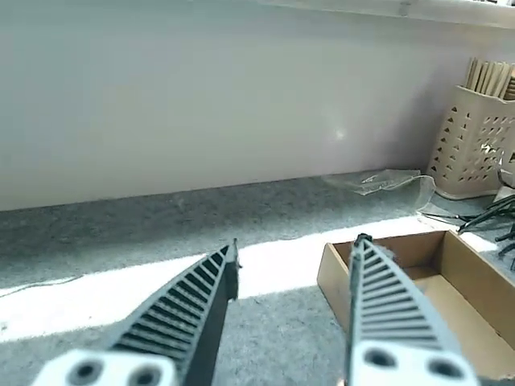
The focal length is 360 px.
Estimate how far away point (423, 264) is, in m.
0.41
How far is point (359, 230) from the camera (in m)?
0.46
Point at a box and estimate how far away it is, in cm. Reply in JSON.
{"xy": [463, 269], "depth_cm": 37.4}
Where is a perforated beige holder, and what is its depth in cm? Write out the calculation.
Pixel: (475, 129)
Edge pixels: (457, 199), (491, 96)
Apparent size = √((491 − 457)² + (199 − 96)²) = 108 px
Real size ≈ 15.6 cm
Depth = focal length × real size ÷ apparent size = 360 × 15.6 ÷ 108 = 52.0 cm
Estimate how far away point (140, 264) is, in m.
0.37
